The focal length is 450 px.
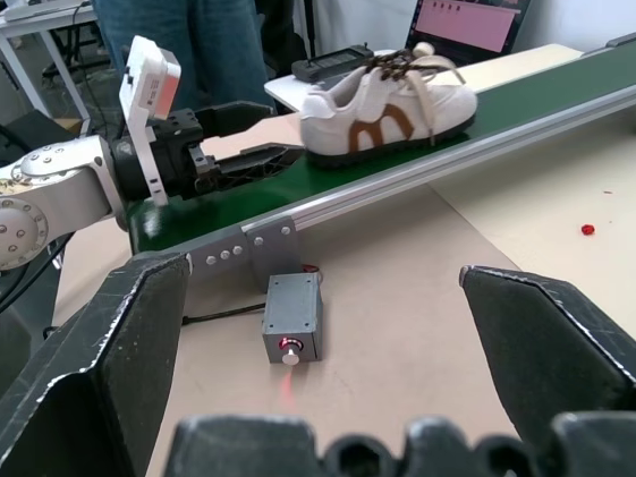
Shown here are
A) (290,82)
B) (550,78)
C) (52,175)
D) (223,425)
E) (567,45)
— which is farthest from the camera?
(290,82)

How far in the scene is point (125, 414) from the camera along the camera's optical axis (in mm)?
63

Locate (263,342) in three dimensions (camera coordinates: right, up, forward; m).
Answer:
(-0.040, -0.078, 0.332)

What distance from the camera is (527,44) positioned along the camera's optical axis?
0.846 meters

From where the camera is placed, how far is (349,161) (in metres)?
0.393

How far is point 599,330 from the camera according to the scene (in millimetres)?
69

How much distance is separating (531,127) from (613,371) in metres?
0.406

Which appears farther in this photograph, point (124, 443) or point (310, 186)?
point (310, 186)

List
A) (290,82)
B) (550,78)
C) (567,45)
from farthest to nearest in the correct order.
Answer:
(290,82) → (567,45) → (550,78)

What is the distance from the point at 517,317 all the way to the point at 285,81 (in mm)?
1120

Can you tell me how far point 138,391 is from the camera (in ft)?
0.223

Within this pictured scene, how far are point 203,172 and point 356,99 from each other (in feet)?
0.449

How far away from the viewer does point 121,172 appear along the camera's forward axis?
329mm

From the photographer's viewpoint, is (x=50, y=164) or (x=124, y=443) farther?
(x=50, y=164)

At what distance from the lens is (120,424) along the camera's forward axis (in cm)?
6.1

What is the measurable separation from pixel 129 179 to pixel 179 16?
2.274 ft

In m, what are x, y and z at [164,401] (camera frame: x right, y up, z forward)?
(-0.029, -0.031, 0.082)

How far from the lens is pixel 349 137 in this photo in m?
0.380

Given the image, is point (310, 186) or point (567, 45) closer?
point (310, 186)

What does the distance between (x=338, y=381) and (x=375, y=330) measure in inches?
2.03

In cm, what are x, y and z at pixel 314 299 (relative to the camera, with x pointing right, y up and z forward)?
(-0.2, -4.3, 31.8)

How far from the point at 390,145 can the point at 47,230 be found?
28.1cm

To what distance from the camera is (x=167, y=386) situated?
0.083 metres
